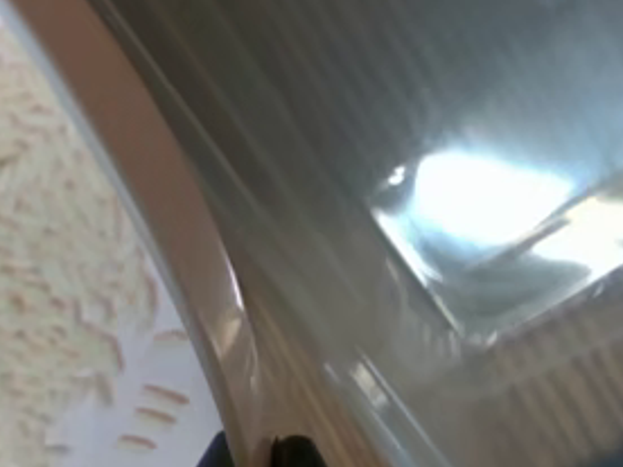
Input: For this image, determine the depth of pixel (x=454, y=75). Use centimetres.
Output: About 22.3cm.
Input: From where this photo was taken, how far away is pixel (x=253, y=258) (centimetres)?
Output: About 24.3cm.
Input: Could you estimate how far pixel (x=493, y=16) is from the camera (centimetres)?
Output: About 21.8cm.
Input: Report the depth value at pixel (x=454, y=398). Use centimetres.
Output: About 25.4cm.
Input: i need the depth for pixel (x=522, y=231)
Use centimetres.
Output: About 23.5cm.
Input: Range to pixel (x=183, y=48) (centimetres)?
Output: About 22.4cm.
